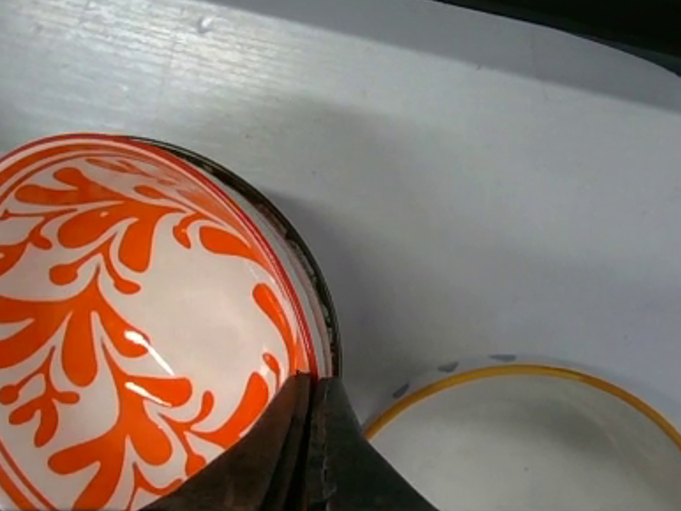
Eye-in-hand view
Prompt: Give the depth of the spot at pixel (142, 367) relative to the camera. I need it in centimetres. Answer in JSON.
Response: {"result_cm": 19.8}

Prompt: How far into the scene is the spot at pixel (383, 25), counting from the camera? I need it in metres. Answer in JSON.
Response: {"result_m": 0.221}

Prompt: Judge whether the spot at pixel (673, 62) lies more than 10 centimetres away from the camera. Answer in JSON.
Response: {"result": true}

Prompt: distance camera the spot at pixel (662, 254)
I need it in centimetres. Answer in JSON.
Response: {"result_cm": 22.4}

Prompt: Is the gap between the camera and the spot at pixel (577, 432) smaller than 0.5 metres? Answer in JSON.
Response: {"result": true}

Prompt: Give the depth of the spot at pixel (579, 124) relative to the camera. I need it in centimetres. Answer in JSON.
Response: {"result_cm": 22.1}

